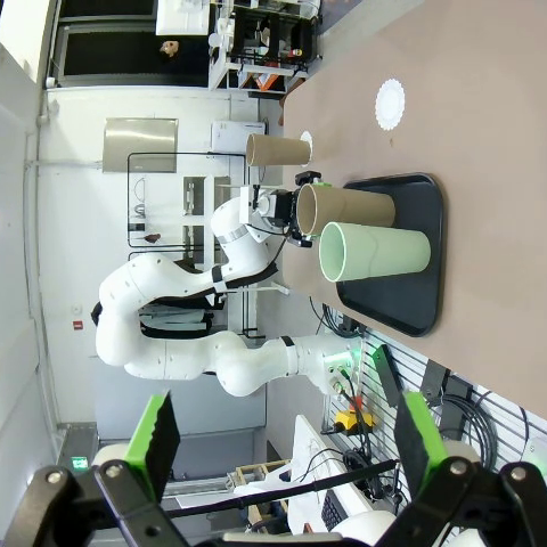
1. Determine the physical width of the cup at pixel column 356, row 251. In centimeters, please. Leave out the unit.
7.2
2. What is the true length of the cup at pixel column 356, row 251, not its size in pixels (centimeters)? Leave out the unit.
17.5
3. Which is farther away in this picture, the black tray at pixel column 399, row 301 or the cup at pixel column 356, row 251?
black tray
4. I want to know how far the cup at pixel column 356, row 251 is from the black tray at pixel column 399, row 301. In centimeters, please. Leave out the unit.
19.7
